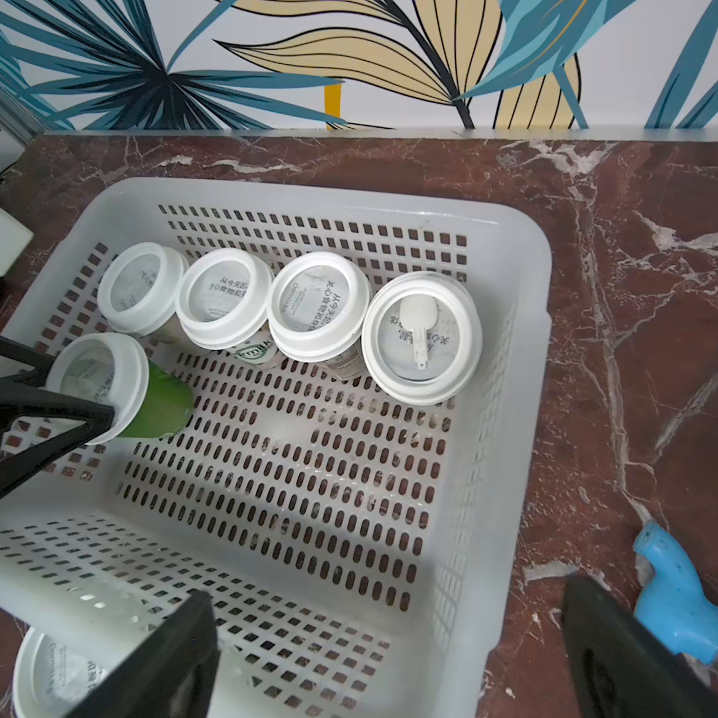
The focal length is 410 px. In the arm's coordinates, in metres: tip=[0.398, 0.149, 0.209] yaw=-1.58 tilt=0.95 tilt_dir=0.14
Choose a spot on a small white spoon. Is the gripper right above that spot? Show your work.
Small white spoon: pixel (417, 308)
Going straight down, the gripper lands at: (439, 594)
Gap right in the image ~ -0.006 m
Gap up in the image ~ 0.144 m
Image right, in the arm's axes = (cos(yaw), sin(yaw)) = (cos(-1.58), sin(-1.58)) = (-0.009, -1.000)
Image up, in the arm's axes = (-sin(yaw), cos(yaw)) = (1.000, -0.009)
Move = gap right * image right + gap up * image up = -0.006 * (-0.009, -1.000) + 0.144 * (1.000, -0.009) = (0.144, 0.005) m
New position = tip + move = (0.398, 0.149) + (0.144, 0.005) = (0.542, 0.154) m
Distance to move = sqrt(0.144**2 + 0.005**2) = 0.144 m
Lined up (within 0.02 m)? 0.144 >= 0.02, so no
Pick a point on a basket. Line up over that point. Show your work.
Basket: pixel (327, 504)
Going straight down, the gripper lands at: (439, 594)
Gap right in the image ~ -0.085 m
Gap up in the image ~ 0.051 m
Image right, in the arm's axes = (cos(yaw), sin(yaw)) = (cos(-1.58), sin(-1.58)) = (-0.009, -1.000)
Image up, in the arm's axes = (-sin(yaw), cos(yaw)) = (1.000, -0.009)
Move = gap right * image right + gap up * image up = -0.085 * (-0.009, -1.000) + 0.051 * (1.000, -0.009) = (0.052, 0.085) m
New position = tip + move = (0.398, 0.149) + (0.052, 0.085) = (0.450, 0.234) m
Distance to move = sqrt(0.052**2 + 0.085**2) = 0.100 m
Already lined up (within 0.02 m)? 0.100 >= 0.02, so no
